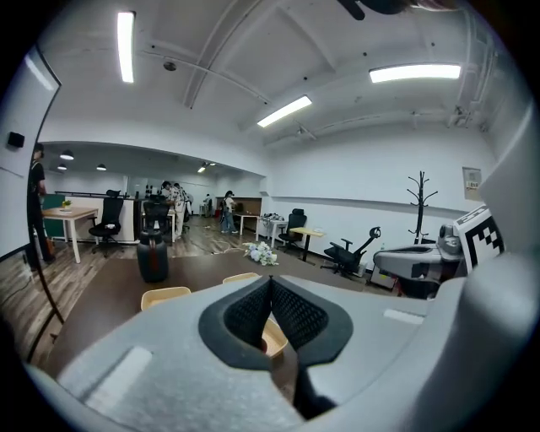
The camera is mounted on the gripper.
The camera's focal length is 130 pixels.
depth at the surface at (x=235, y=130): 3.21 m
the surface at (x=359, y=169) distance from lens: 2.28 m
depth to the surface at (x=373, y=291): 1.48 m
